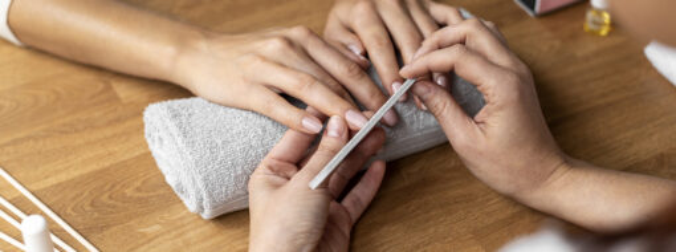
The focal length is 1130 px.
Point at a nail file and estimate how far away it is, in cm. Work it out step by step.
Location: (359, 135)
Endpoints: (310, 187), (412, 80)
Span in the image = √((412 − 310)² + (187 − 80)²) = 148 px
Physical span ≈ 11.9 cm
Distance from the camera = focal length × physical span ÷ span in the image = 1130 × 11.9 ÷ 148 = 90.9 cm
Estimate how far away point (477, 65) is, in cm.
95.1
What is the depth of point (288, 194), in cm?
91.0
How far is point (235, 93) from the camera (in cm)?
99.6
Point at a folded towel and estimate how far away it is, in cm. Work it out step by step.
Location: (244, 142)
Endpoints: (154, 155), (483, 105)
Span in the image = √((483 − 154)² + (155 − 105)²) = 333 px
Physical span ≈ 28.3 cm
Distance from the camera = focal length × physical span ÷ span in the image = 1130 × 28.3 ÷ 333 = 96.0 cm
